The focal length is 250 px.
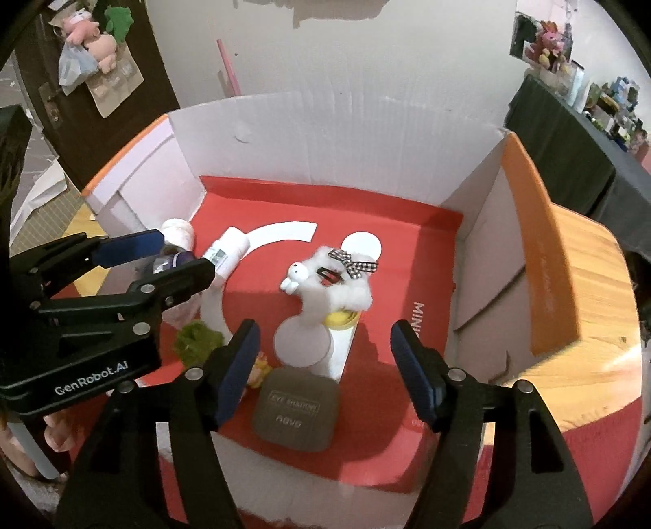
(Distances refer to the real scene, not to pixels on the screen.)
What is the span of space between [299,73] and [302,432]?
1.15m

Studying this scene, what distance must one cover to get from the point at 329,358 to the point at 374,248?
99 mm

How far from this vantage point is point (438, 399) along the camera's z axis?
67 mm

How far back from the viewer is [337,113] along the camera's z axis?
150 mm

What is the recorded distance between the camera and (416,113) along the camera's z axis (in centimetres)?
13.3

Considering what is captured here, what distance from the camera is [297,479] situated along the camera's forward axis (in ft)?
0.41

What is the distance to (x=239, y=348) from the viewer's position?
87 millimetres

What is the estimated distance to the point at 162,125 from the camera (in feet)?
0.59

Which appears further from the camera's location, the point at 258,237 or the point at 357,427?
the point at 258,237

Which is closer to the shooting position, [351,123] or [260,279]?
[351,123]

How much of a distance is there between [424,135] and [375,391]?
181 millimetres

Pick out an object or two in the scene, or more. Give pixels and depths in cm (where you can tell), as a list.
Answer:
- yellow lid (342, 318): 18.5 cm
- white round lid (303, 342): 17.7 cm
- grey eye shadow case (297, 411)

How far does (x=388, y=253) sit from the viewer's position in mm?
209

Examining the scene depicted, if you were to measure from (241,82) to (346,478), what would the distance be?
1.29 metres

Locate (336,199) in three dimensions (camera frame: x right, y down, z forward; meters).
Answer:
(0.010, -0.062, 0.218)

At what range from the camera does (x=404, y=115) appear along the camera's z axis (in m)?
0.14

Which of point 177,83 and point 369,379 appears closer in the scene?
point 369,379

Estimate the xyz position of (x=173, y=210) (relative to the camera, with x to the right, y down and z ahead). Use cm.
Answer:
(-16.5, -6.4, 23.2)
